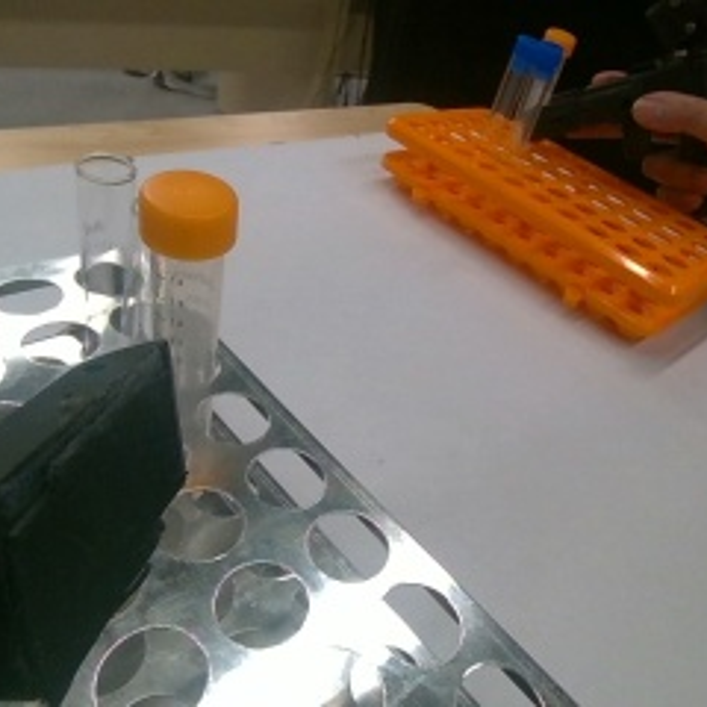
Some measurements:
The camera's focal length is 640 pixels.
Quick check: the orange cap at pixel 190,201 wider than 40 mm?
No
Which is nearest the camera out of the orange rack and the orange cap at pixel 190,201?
The orange cap
